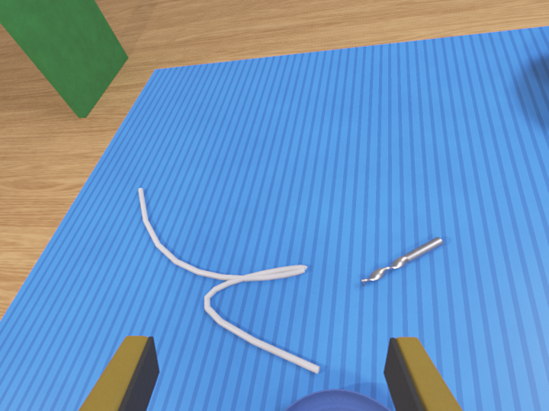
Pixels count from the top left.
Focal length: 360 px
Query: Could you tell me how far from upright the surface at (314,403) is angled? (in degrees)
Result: 41°
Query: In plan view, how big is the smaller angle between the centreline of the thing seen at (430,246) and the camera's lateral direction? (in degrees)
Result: 24°
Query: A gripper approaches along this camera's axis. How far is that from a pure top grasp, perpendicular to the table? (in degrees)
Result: 39°
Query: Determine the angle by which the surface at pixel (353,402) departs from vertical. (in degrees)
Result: 42°
